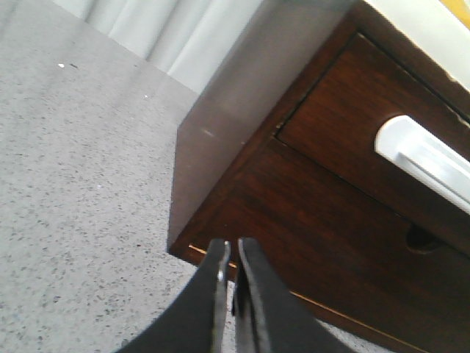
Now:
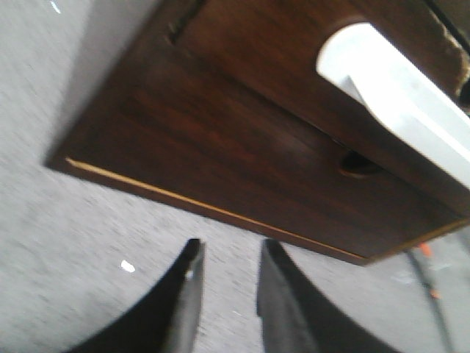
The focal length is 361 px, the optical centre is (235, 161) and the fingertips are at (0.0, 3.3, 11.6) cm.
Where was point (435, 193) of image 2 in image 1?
out of view
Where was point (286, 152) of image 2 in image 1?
[359, 228]
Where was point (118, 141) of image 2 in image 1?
[229, 222]
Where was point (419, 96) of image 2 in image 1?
[454, 163]
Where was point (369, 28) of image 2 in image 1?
[407, 118]
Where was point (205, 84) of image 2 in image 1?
[296, 168]
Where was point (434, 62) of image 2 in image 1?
[457, 140]
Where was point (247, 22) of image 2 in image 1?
[325, 119]
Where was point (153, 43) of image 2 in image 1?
[264, 138]
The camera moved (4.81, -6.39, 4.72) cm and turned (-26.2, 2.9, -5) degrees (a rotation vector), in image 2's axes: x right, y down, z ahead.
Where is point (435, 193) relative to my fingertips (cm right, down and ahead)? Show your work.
Match in image 1: out of view, so can't triangulate
Depth ~ 28.9 cm
Right of the camera ~ 15.8 cm
Down from the camera ~ 2.5 cm
Offset = (right, down, depth) - fingertips = (15.8, 2.5, 28.9) - (0.0, 3.3, 11.6) = (15.8, -0.8, 17.3) cm
Between the fingers? no
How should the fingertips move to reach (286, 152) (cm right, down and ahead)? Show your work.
Match in image 1: (359, 228)
Lens distortion: small
Without the rotation = (359, 228) rotated by (26.2, -2.9, 5) degrees = (341, 70)
Parallax in y = 70 - 152 = -82 px
Pixels from centre = 70 - 161 = -91 px
Depth = (focal length * move down - pixels from centre * move ahead) / parallax = (361 * (-6.39) - (-91) * 4.72) / (-82) = (-2306.79 - (-429.52)) / (-82) = -1877.27 / (-82) = 22.9 cm
Right of the camera = (x - centre x) * depth / focal length = (286 - 235) * 22.9 / 361 = 3.2 cm
Down from the camera = (y - centre y) * depth / focal length = (152 - 161) * 22.9 / 361 = -0.6 cm
Offset = (right, down, depth) - fingertips = (3.2, -0.6, 22.9) - (0.0, 3.3, 11.6) = (3.2, -3.9, 11.3) cm
Between the fingers? no
